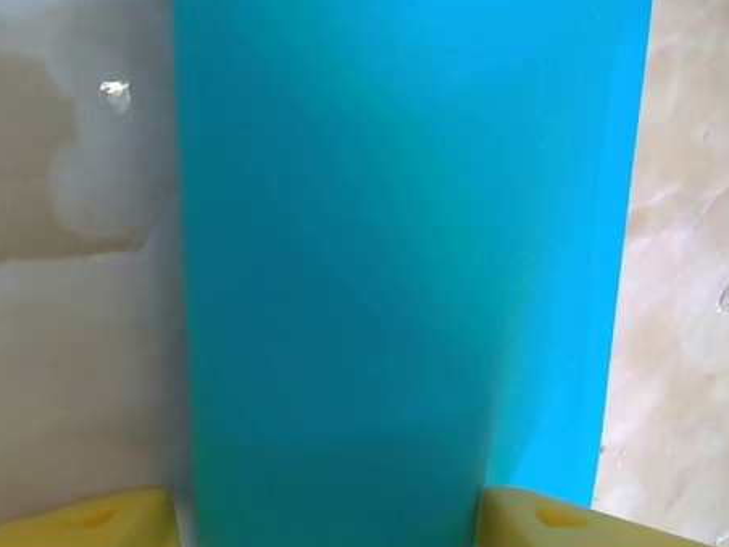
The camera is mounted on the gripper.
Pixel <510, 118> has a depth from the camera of 9.8 cm.
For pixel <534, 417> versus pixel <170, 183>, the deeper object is pixel <534, 417>.
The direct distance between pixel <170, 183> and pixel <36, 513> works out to 4.7 cm.
